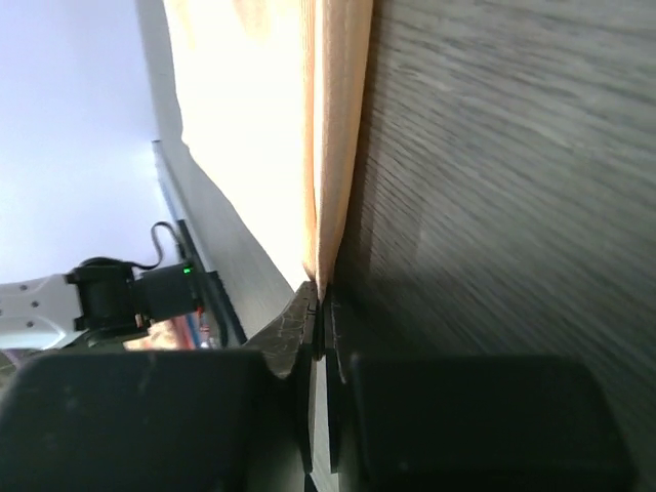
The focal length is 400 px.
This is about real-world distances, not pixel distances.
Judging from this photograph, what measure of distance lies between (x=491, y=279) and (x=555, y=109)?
0.035 m

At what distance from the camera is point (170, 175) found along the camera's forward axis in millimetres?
563

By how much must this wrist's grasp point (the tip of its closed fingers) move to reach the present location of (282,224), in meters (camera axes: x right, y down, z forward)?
(-0.018, -0.027, 0.025)

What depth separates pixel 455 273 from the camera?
0.093 meters

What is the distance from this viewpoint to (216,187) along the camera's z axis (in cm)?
30.9

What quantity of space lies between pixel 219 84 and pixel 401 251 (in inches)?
6.06

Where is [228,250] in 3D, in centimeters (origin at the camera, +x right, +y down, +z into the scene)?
(-8.2, 0.4, 32.6)

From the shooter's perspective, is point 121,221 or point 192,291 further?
point 121,221

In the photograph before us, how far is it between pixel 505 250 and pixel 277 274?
0.155 m

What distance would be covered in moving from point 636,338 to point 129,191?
2.463 ft

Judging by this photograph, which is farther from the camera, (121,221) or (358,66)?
(121,221)

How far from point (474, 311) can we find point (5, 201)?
2.430 feet

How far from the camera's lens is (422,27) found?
0.277ft

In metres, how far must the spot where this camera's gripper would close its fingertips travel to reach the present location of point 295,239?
0.027

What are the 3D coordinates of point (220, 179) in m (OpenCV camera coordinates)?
(-0.068, -0.041, 0.250)

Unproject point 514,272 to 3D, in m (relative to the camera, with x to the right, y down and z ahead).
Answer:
(0.036, 0.005, 0.078)

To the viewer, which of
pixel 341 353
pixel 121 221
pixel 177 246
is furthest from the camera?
pixel 121 221

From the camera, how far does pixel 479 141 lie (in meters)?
0.078

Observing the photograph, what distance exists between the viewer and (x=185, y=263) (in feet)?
1.553

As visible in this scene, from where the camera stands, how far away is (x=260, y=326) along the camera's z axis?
9.9cm

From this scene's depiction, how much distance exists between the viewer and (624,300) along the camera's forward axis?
61 millimetres

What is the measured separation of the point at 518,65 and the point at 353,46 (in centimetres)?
4.4

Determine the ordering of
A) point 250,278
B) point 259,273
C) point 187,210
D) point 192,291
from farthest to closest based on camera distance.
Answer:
1. point 187,210
2. point 192,291
3. point 250,278
4. point 259,273

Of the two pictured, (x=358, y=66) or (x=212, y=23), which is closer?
(x=358, y=66)

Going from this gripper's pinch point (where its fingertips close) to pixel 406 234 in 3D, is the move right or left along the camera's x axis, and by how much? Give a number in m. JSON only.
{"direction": "right", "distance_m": 0.023}

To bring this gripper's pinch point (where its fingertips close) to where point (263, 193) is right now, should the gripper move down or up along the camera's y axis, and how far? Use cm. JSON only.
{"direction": "up", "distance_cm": 4.3}

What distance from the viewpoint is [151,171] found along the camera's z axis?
68.9 cm
